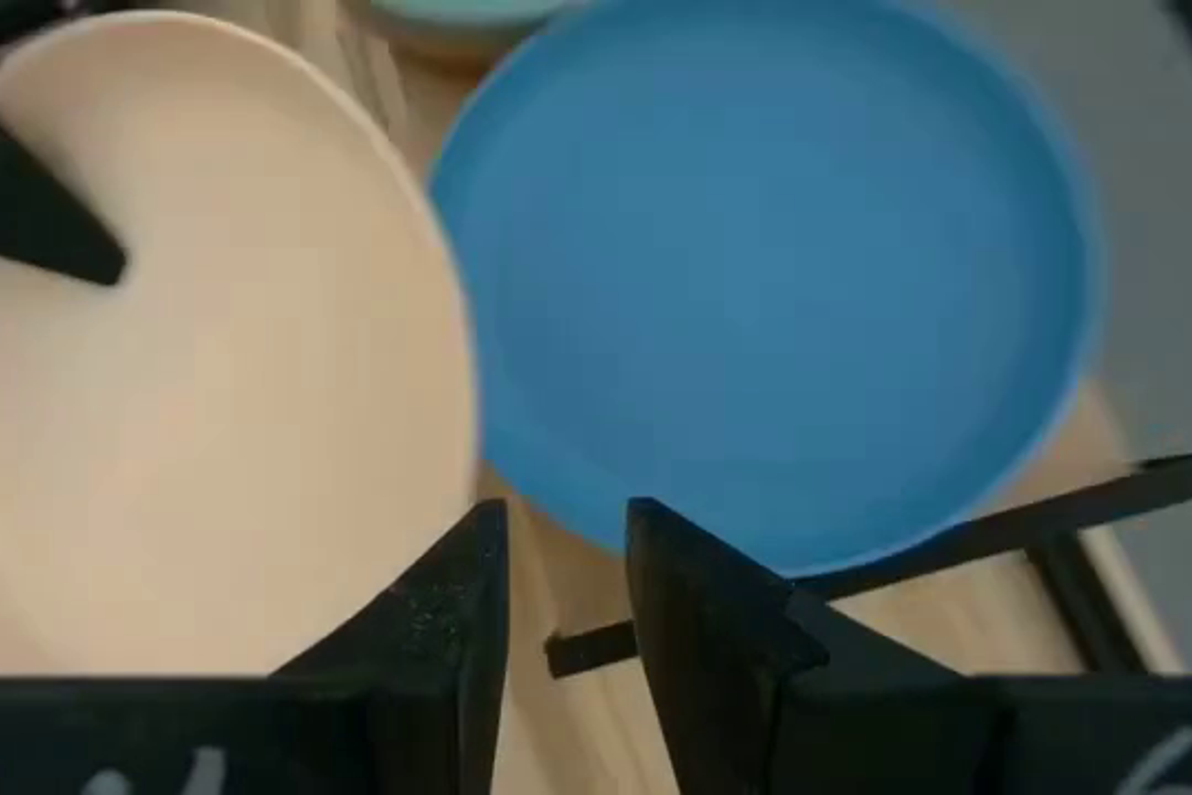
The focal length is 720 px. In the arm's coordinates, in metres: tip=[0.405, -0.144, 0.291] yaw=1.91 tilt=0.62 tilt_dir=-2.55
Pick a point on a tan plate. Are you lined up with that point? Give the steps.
Tan plate: pixel (175, 444)
Spot straight below the gripper: (610, 549)
Offset right in the picture ≈ -0.119 m
Offset up in the picture ≈ 0.027 m
Picture right, in the arm's axes = (cos(yaw), sin(yaw)) = (cos(1.91), sin(1.91)) = (-0.333, 0.943)
Picture up, in the arm's axes = (-sin(yaw), cos(yaw)) = (-0.943, -0.333)
Move = offset right * picture right + offset up * picture up = -0.119 * (-0.333, 0.943) + 0.027 * (-0.943, -0.333) = (0.014, -0.121) m
Goal = tip + move = (0.405, -0.144) + (0.014, -0.121) = (0.419, -0.265) m
Length of the move = sqrt(0.014^2 + (-0.121)^2) = 0.122 m
Lined up (within 0.02 m)? 0.122 >= 0.02, so no
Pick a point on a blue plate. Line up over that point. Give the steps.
Blue plate: pixel (764, 206)
Spot straight below the gripper: (610, 549)
Offset right in the picture ≈ 0.055 m
Offset up in the picture ≈ 0.113 m
Picture right, in the arm's axes = (cos(yaw), sin(yaw)) = (cos(1.91), sin(1.91)) = (-0.333, 0.943)
Picture up, in the arm's axes = (-sin(yaw), cos(yaw)) = (-0.943, -0.333)
Move = offset right * picture right + offset up * picture up = 0.055 * (-0.333, 0.943) + 0.113 * (-0.943, -0.333) = (-0.125, 0.014) m
Goal = tip + move = (0.405, -0.144) + (-0.125, 0.014) = (0.280, -0.130) m
Length of the move = sqrt((-0.125)^2 + 0.014^2) = 0.126 m
Lined up to begin with (within 0.02 m)? 0.126 >= 0.02, so no
